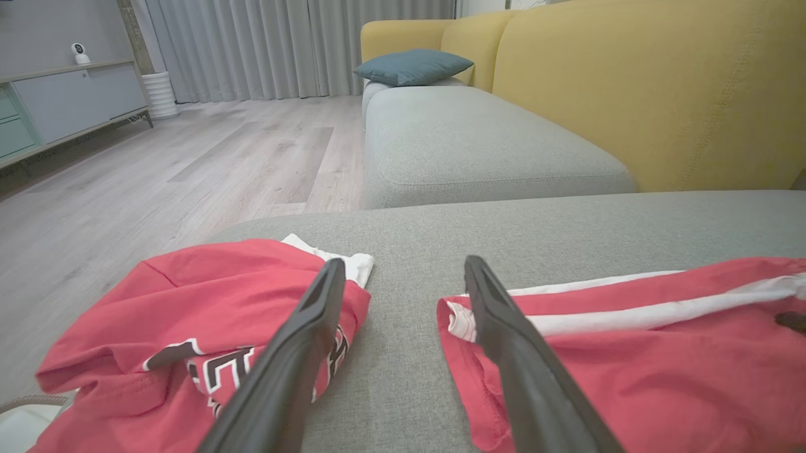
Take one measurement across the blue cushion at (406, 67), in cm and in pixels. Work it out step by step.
Physical size ≈ 64.3 cm
Edge pixels: (354, 70), (472, 64)
Size in pixels = √((472 − 354)² + (70 − 64)²) = 118 px
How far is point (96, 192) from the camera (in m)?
1.389
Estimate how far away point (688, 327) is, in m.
0.200
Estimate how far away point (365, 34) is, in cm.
246.8
